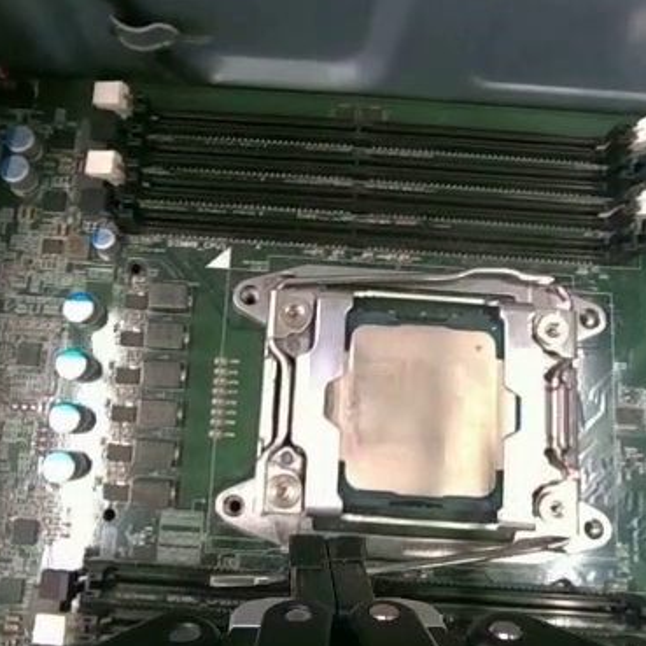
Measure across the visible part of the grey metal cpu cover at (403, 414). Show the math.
Physical size ≈ 8.3 cm
Edges: (262, 413), (579, 416)
Size in pixels = √((579 - 262)² + (416 - 413)²) = 317 px
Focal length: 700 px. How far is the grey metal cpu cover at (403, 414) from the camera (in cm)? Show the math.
Depth = focal length · physical size / size in pixels = 700 · 8.3 / 317 = 18.3 cm
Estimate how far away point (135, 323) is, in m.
0.189
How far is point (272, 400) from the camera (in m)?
0.182
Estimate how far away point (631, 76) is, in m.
0.190
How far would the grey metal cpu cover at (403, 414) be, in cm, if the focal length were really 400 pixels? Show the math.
Depth = focal length · physical size / size in pixels = 400 · 8.3 / 317 = 10.5 cm
